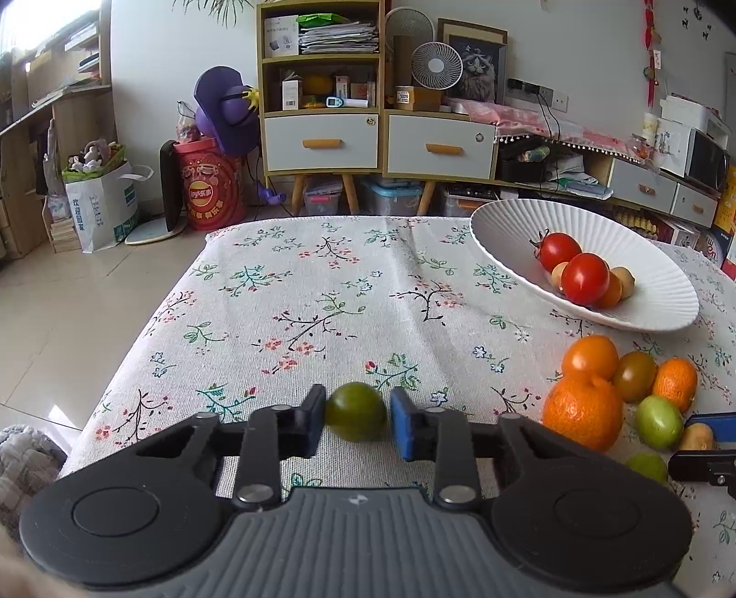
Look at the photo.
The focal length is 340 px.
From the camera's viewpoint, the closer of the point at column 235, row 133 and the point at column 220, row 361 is the point at column 220, row 361.
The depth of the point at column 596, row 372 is 158 millimeters.
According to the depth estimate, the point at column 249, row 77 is 1056 millimeters from the camera.
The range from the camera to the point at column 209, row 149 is 1024 millimeters.
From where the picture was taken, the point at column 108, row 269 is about 975 millimeters away.
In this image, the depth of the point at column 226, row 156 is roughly 1081 millimeters.
